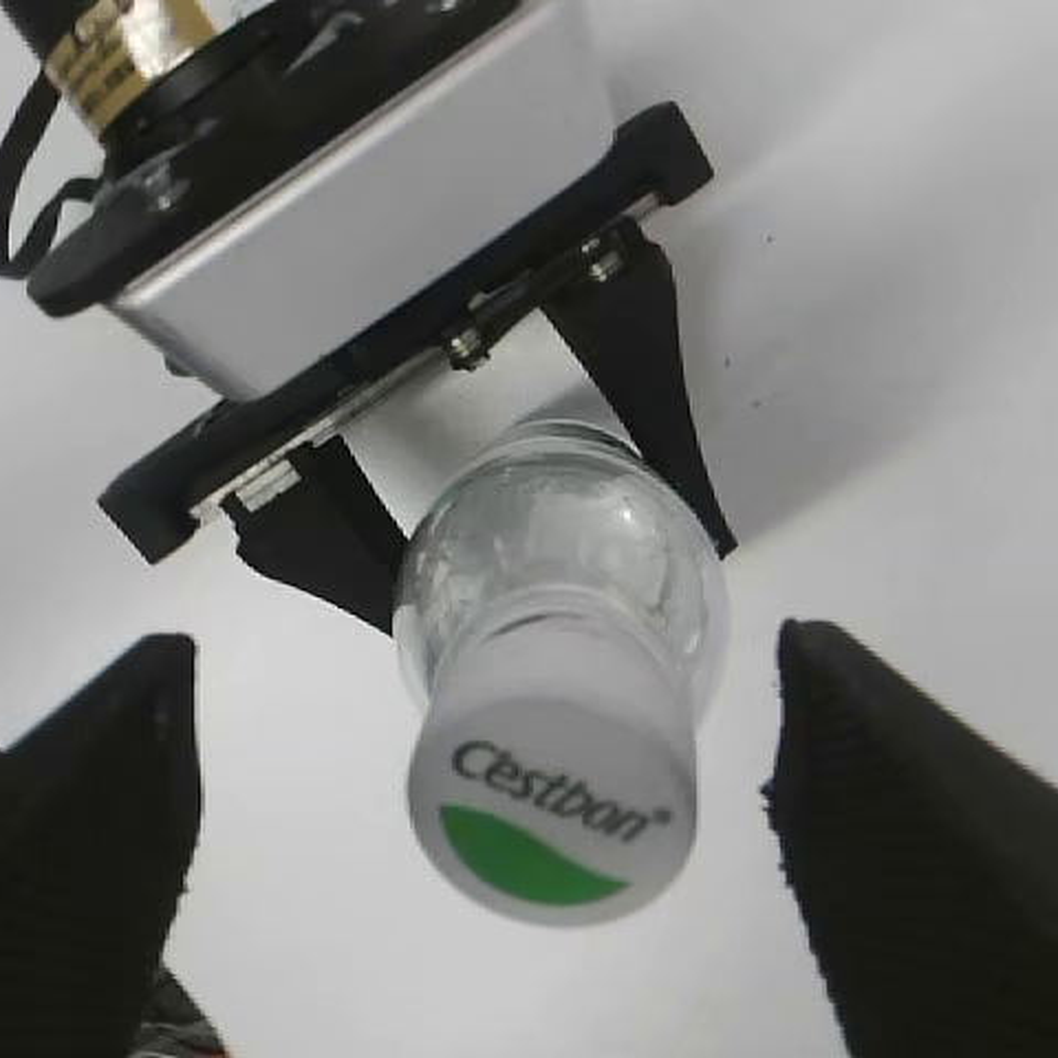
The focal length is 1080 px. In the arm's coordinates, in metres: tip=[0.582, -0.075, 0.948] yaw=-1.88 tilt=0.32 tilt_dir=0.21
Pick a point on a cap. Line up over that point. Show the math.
Cap: at (547, 827)
Where the gripper would land: (488, 715)
Error right in the picture ≈ 0.007 m
Error up in the picture ≈ -0.010 m
Picture right, in the arm's axes = (cos(yaw), sin(yaw)) = (cos(-1.88), sin(-1.88)) = (-0.304, -0.953)
Picture up, in the arm's axes = (-sin(yaw), cos(yaw)) = (0.953, -0.304)
Move = error right × picture right + error up × picture up = 0.007 × (-0.304, -0.953) + (-0.010) × (0.953, -0.304) = (-0.012, -0.004) m
Target = tip + move = (0.582, -0.075) + (-0.012, -0.004) = (0.570, -0.079) m
Distance to move = √((-0.012)² + (-0.004)²) = 0.013 m
Already lined up (within 0.02 m)? 0.013 < 0.02, so yes
